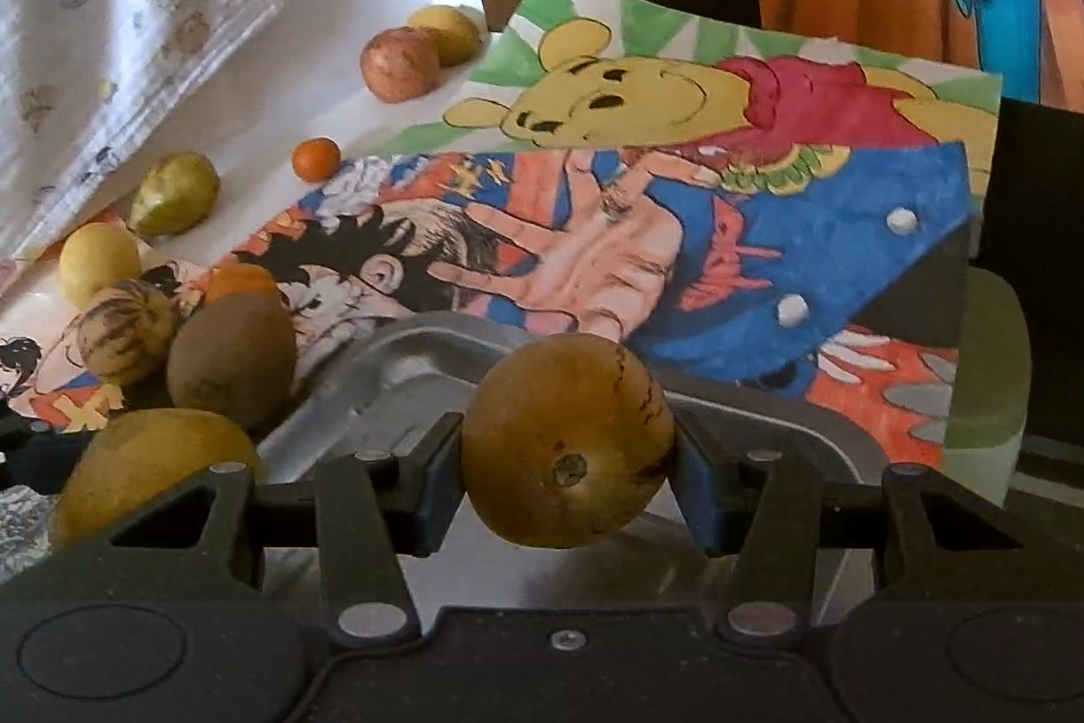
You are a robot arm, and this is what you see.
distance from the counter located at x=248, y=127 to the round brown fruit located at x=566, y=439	47.1 cm
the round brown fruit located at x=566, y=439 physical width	4.1 cm
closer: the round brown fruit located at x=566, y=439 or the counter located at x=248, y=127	the round brown fruit
